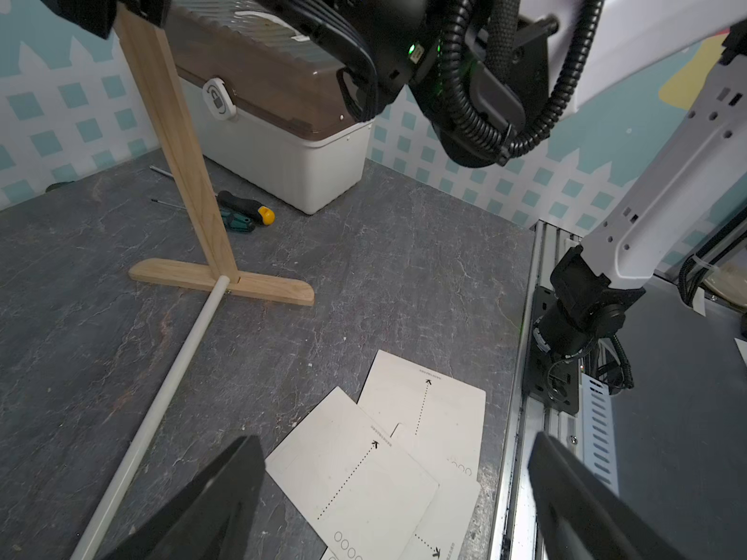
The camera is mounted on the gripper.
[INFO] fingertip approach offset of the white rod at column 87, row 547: 6 cm.
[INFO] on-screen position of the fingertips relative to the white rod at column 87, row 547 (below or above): Above.
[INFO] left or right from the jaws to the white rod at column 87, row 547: Left.
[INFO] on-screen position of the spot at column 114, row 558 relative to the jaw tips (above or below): Below.
